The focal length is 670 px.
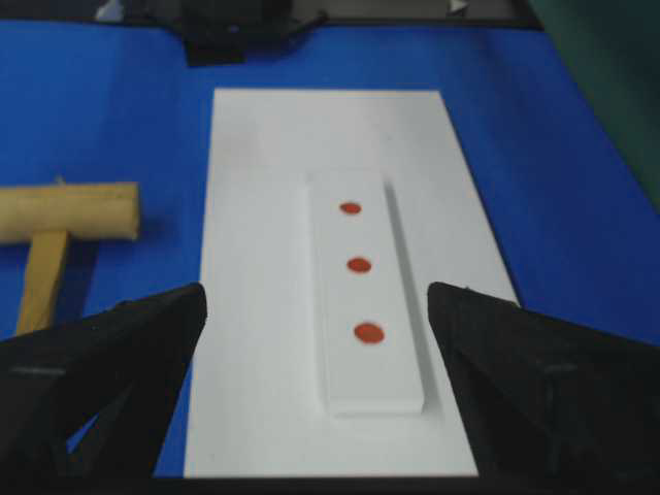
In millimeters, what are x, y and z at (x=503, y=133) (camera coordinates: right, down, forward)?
(158, -110, 594)

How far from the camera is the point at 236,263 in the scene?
468 mm

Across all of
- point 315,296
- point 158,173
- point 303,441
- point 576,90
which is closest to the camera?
point 303,441

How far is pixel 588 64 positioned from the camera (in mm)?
642

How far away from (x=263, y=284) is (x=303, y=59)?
30.7cm

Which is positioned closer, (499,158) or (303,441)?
(303,441)

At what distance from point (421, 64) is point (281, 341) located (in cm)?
37.3

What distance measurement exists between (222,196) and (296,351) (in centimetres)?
15.8

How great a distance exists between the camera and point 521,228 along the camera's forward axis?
507 millimetres

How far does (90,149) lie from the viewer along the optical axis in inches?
21.83

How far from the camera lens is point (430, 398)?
0.40 m

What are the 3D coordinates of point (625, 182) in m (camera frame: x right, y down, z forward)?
(0.247, -0.062, 0.552)

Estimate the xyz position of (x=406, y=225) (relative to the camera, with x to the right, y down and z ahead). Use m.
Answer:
(0.061, -0.024, 0.502)

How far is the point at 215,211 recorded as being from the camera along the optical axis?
506 mm

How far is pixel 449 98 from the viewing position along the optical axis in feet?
2.07

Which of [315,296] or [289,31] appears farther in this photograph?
[289,31]

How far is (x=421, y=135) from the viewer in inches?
23.07

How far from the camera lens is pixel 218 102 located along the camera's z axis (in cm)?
60.9

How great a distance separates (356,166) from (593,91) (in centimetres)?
25.4

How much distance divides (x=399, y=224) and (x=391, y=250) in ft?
0.14

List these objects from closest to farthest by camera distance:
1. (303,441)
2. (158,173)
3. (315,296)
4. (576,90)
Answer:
1. (303,441)
2. (315,296)
3. (158,173)
4. (576,90)

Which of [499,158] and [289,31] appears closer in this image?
[499,158]
